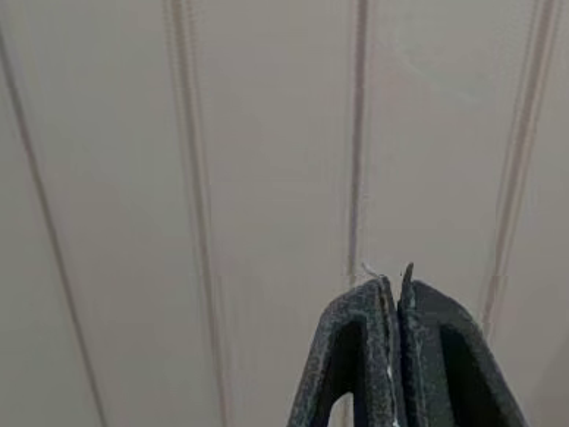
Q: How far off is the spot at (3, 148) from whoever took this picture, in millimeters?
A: 744 mm
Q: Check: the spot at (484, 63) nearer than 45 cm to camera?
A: No
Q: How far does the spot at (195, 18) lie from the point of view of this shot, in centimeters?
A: 66.7 cm
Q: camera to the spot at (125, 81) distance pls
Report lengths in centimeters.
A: 70.0 cm
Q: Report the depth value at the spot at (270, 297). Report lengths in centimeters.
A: 84.6 cm
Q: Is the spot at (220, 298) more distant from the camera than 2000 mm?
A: No
